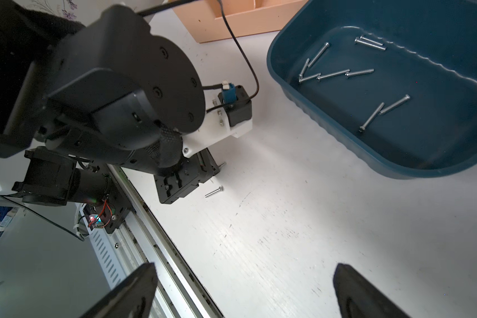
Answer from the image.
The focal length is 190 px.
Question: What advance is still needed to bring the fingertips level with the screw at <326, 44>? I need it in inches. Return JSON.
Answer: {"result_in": 11.0}

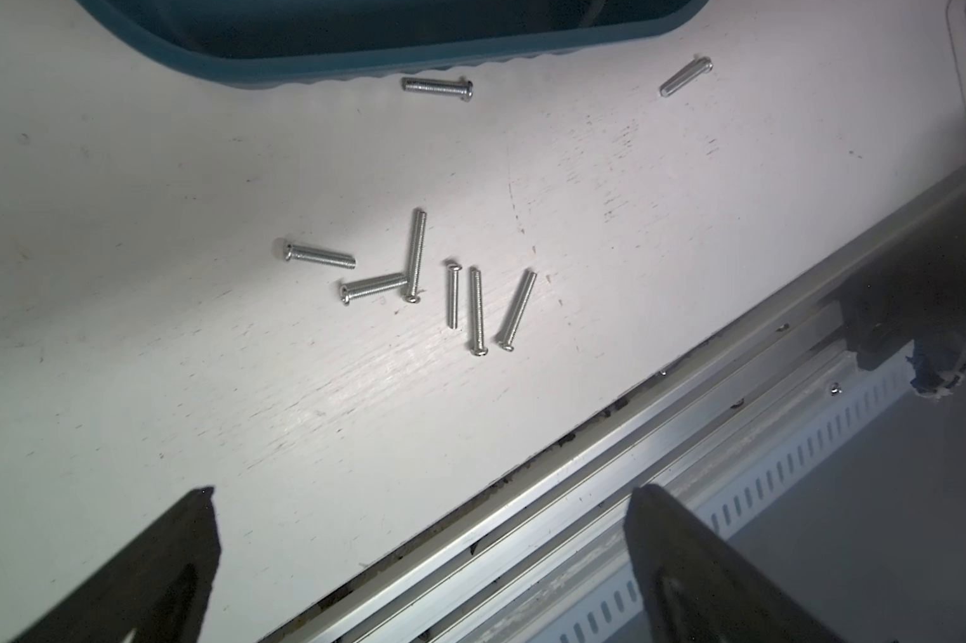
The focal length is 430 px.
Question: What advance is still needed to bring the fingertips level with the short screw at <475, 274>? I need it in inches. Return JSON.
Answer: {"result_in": 5.4}

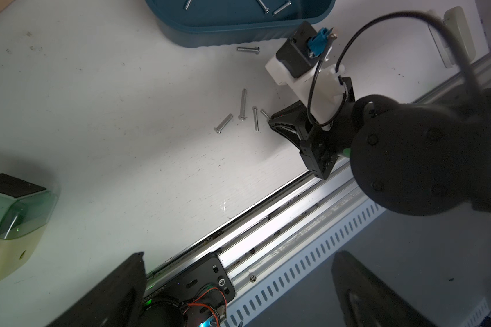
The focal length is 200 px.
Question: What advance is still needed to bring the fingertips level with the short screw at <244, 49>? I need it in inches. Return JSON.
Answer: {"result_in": 10.3}

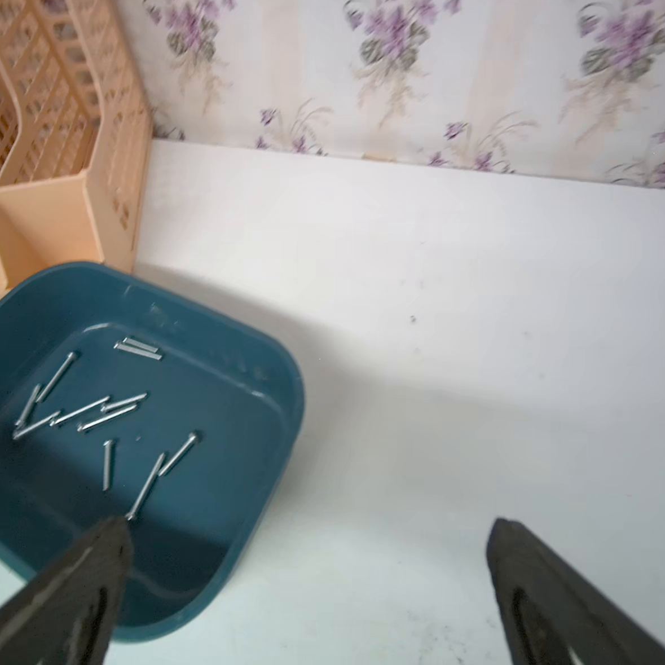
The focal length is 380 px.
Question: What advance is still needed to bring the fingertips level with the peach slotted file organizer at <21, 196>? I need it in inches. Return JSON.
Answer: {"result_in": 10.4}

